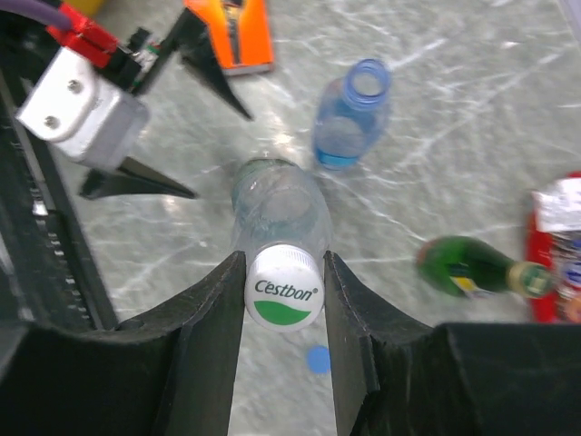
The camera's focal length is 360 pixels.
distance camera to the spot at pixel (267, 78): 18.3 inches
estimated 3D distance, the spot at pixel (300, 268) to the spot at pixel (137, 197): 15.1 inches
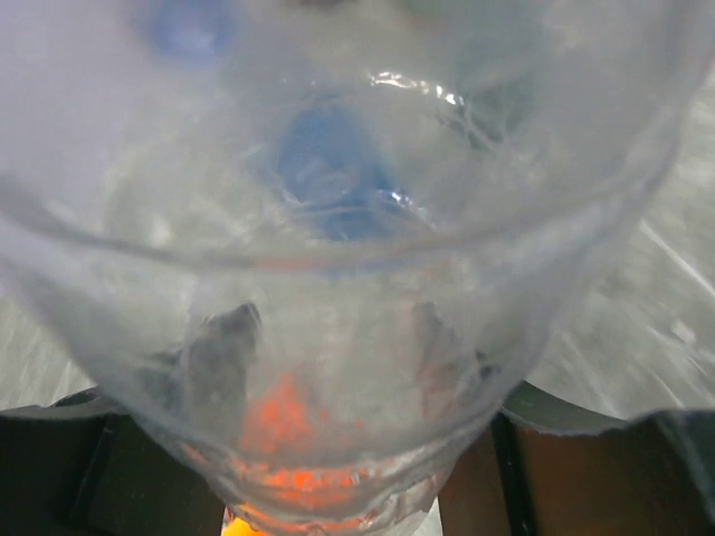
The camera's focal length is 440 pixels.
distance camera to the spot at pixel (568, 347): 10.4 inches
estimated 3D distance, the spot at pixel (568, 347) to the spot at pixel (671, 256): 3.2 inches
